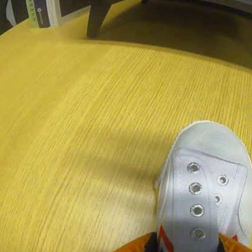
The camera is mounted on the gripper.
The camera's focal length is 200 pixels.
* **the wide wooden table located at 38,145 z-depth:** 0.216 m
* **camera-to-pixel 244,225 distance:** 0.114 m
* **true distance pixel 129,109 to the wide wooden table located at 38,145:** 0.114 m
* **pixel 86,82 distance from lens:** 0.261 m
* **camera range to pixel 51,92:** 0.261 m
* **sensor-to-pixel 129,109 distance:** 0.226 m
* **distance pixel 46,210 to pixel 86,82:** 0.180 m
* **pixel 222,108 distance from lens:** 0.219 m
